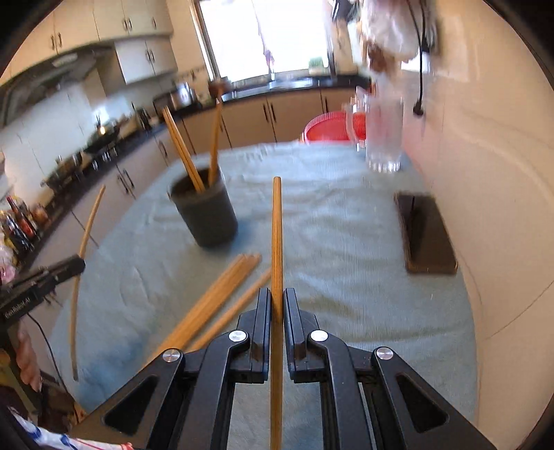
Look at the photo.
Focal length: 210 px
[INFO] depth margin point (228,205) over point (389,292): 8.3cm.
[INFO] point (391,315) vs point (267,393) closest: Point (267,393).
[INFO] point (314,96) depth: 111.8cm.
